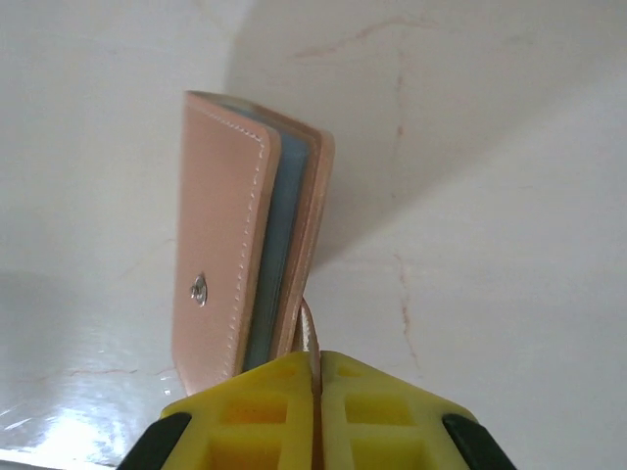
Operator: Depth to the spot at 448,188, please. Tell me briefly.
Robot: The depth is 14.0 cm.
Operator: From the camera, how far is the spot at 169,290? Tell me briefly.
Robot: Depth: 17.1 cm.
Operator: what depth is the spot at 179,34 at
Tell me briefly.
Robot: It's 13.4 cm away.
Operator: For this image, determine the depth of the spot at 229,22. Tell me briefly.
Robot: Somewhere near 13.0 cm.
